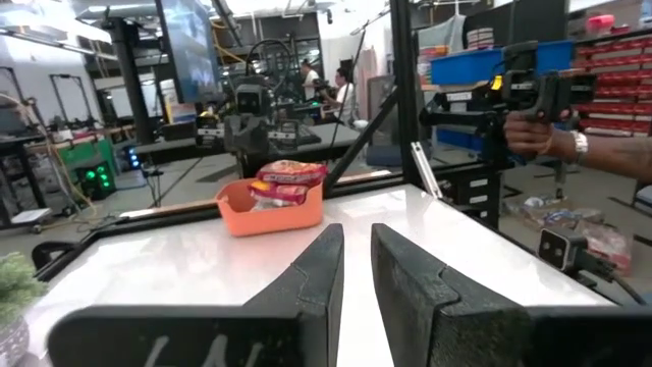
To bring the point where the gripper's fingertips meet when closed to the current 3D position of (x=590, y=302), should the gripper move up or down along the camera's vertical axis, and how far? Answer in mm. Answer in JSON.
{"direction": "down", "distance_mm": 102}

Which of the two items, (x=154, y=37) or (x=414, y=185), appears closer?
(x=414, y=185)

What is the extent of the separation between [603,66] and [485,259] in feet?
13.016

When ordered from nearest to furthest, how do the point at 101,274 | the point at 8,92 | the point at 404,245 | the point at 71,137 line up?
the point at 404,245
the point at 101,274
the point at 8,92
the point at 71,137

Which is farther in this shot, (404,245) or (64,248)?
(64,248)

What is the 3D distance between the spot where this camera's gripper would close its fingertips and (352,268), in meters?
0.373

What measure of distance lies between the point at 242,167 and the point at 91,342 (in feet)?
2.282

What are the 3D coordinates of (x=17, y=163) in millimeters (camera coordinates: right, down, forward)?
(-3640, -266, 3818)

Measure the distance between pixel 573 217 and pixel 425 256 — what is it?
2582 mm

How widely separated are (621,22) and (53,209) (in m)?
6.366

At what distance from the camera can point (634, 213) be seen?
2255mm

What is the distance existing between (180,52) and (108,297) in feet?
2.673

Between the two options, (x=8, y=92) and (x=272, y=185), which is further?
(x=8, y=92)

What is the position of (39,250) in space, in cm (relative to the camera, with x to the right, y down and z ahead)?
(-55.7, 12.3, 62.7)

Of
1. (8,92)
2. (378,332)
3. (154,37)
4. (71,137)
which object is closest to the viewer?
(378,332)

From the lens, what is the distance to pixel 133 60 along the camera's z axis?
1.062 metres

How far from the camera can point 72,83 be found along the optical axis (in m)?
4.634

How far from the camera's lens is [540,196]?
262.0 centimetres

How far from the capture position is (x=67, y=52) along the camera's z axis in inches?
180.66

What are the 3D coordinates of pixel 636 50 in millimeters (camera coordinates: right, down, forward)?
(2753, -1217, 2932)

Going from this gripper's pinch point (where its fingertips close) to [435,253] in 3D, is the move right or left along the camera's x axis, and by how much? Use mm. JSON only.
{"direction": "right", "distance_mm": 145}

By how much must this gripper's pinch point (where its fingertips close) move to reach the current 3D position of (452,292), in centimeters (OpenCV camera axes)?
(1.4, 0.1, -4.7)

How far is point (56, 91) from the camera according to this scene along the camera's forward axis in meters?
4.440

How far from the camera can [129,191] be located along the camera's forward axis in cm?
478.0

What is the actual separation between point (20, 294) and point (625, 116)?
4313 mm

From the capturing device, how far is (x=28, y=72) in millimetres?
4151

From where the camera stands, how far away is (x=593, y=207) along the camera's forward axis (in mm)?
2407
